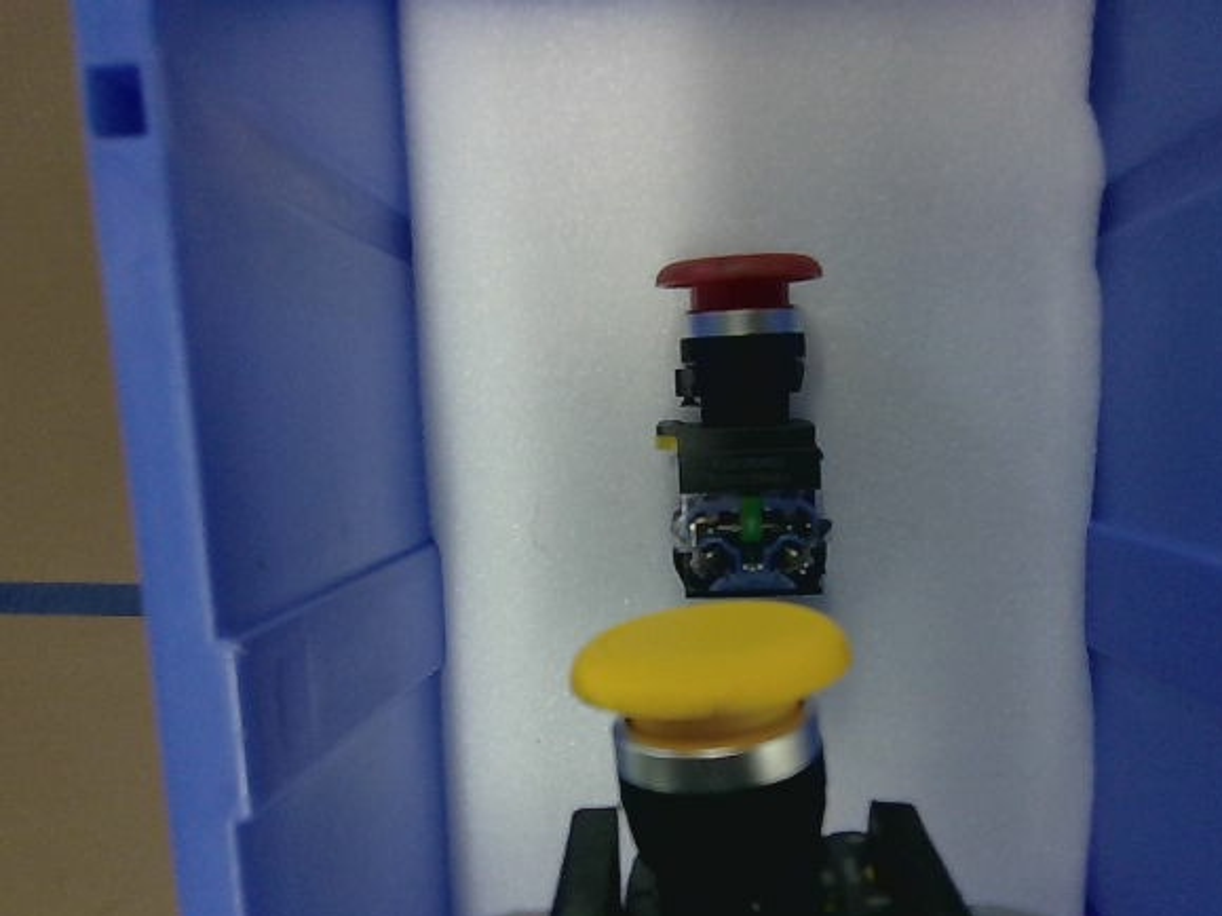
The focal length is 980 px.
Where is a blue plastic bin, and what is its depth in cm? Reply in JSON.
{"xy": [245, 127], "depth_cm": 16.8}
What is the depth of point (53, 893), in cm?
30.0
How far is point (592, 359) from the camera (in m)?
0.249
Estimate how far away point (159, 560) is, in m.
0.150
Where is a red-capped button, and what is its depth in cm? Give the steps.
Pixel: (748, 279)
Opposite edges: (668, 287), (817, 277)
Span in the image = √((817 − 668)² + (287 − 277)²) = 149 px
Physical span ≈ 3.4 cm
Depth = focal length × physical span / span in the image = 980 × 3.4 / 149 = 22.4 cm
